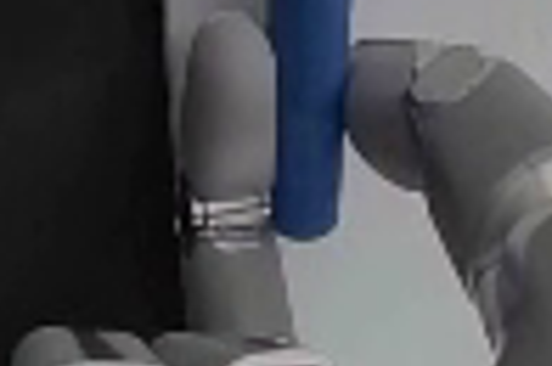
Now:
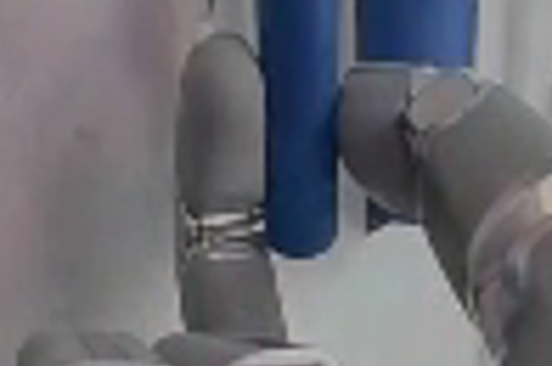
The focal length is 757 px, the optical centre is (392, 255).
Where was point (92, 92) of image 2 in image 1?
[546, 0]
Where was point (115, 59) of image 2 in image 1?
out of view
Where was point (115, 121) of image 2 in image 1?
out of view
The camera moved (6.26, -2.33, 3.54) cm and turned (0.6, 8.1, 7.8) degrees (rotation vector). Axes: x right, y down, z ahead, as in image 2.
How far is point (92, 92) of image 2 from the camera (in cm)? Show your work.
Match in image 1: (546, 0)
Lens distortion: too large to triangulate
Estimated depth ≈ 13.8 cm
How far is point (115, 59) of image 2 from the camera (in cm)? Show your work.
Match in image 1: out of view, so can't triangulate
Estimated depth ≈ 14.0 cm
